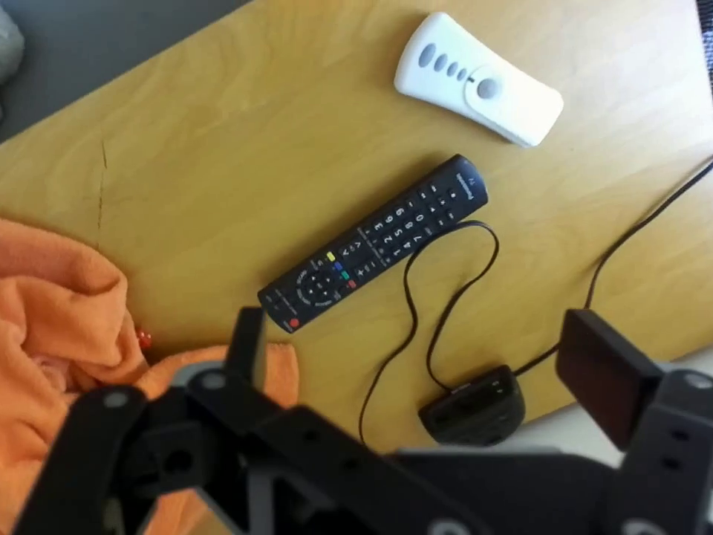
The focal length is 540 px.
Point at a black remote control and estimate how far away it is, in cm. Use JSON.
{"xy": [373, 243], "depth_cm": 45.8}
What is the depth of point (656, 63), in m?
0.44
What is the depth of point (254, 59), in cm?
41.8
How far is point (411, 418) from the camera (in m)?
0.57
